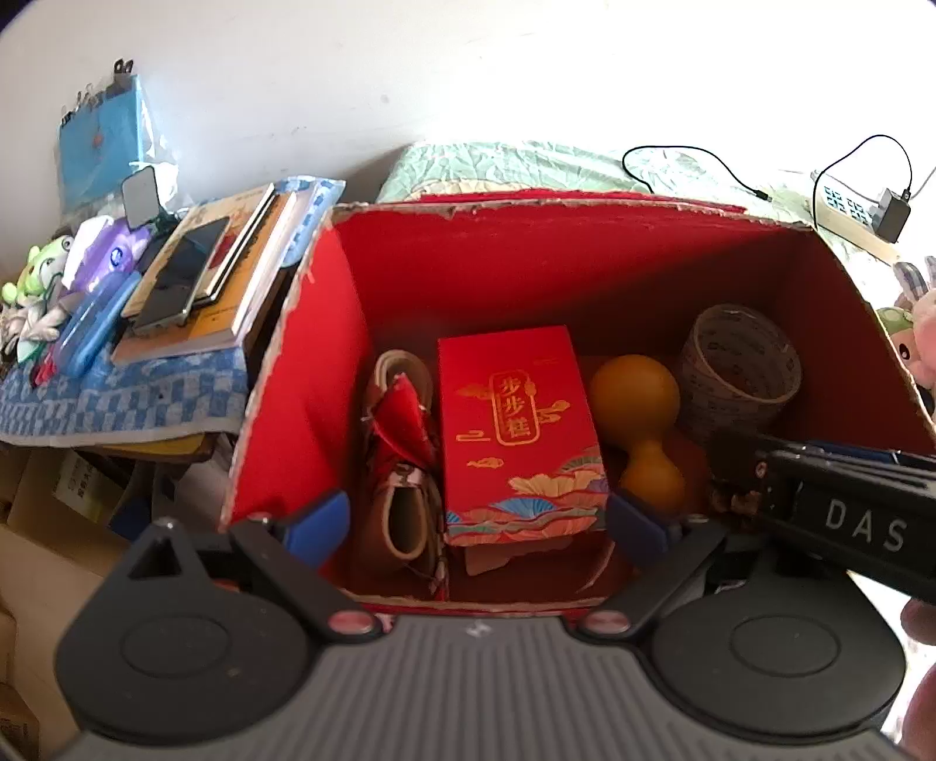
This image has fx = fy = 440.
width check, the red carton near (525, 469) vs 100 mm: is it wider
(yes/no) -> No.
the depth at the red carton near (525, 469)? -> Approximately 21.8 cm.
